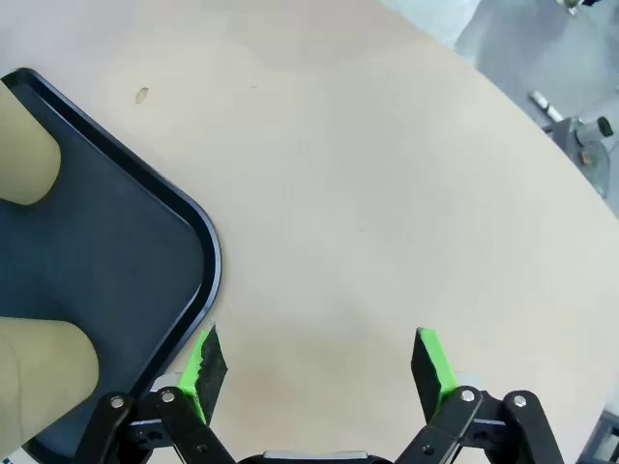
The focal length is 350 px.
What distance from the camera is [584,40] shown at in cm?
161.5

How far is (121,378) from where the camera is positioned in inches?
8.49

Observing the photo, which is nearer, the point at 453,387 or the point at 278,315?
the point at 453,387

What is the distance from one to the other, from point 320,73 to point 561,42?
2266 mm

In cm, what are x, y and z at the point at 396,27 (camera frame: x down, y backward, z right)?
(-21.8, -30.5, 8.2)

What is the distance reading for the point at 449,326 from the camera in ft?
0.856

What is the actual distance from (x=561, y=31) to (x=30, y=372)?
2.670 m

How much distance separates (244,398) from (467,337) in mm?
181

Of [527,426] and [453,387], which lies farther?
[453,387]

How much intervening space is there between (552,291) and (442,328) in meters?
0.131

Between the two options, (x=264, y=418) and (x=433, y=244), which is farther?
(x=433, y=244)

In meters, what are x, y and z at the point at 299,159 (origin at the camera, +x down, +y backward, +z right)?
(-0.063, -0.265, -0.013)

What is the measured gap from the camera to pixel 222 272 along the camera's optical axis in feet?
0.803

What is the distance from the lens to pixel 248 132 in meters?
0.263

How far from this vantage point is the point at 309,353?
0.799 feet

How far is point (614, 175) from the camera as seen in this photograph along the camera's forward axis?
1.308 m

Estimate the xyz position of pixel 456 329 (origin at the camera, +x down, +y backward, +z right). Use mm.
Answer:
(70, -262, 113)

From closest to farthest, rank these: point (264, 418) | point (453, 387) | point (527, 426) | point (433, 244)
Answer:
point (527, 426)
point (453, 387)
point (264, 418)
point (433, 244)

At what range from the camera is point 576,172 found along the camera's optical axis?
0.313 meters

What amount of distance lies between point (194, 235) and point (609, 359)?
0.445 m

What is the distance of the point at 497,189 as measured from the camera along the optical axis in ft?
0.946

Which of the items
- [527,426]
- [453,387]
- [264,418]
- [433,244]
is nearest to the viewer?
[527,426]

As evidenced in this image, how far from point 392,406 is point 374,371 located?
0.108 feet
